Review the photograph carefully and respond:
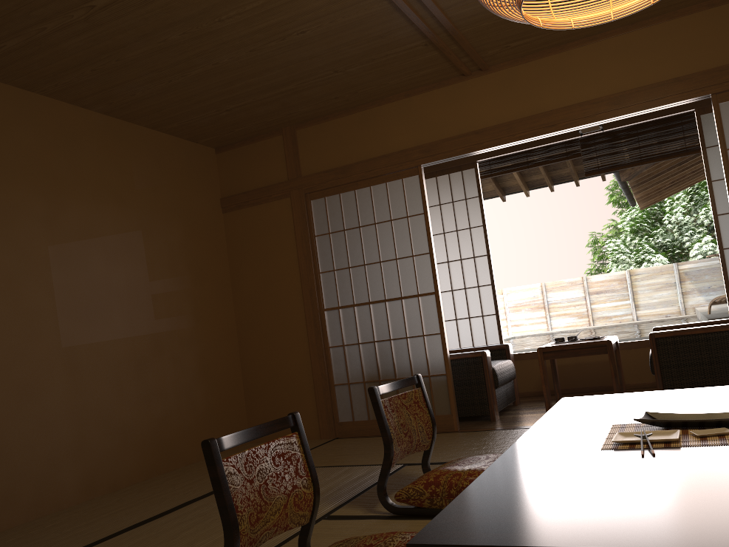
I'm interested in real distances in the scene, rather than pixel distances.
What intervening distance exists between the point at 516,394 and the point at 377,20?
3.32 meters

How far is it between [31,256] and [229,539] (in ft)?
8.98

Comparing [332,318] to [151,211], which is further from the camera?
[332,318]

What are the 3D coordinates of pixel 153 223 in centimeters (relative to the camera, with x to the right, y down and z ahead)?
(-154, -36, 479)

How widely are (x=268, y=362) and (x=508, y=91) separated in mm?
2775

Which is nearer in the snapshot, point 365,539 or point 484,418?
point 365,539

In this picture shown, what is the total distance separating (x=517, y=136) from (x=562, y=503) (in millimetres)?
3458

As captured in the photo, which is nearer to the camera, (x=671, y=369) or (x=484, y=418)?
(x=671, y=369)

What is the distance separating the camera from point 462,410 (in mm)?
4978

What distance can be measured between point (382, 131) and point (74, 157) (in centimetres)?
216

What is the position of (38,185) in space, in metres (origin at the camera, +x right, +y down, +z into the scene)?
(-1.96, -0.53, 3.95)

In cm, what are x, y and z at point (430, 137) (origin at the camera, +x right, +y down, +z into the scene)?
(48, -98, 478)

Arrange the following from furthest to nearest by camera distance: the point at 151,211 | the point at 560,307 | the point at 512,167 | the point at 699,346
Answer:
the point at 560,307 → the point at 512,167 → the point at 151,211 → the point at 699,346

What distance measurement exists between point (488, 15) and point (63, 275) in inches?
117

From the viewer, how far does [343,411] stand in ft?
27.2

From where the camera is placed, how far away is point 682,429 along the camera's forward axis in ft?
6.59

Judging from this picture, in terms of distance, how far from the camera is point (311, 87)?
4543 mm

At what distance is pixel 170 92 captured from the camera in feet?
14.1

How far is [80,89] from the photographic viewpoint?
4.08m

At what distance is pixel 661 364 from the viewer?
4402 mm

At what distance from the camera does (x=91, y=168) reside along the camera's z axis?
14.2 feet

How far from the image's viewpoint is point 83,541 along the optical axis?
9.77 feet

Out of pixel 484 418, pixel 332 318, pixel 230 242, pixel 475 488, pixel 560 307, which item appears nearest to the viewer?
pixel 475 488
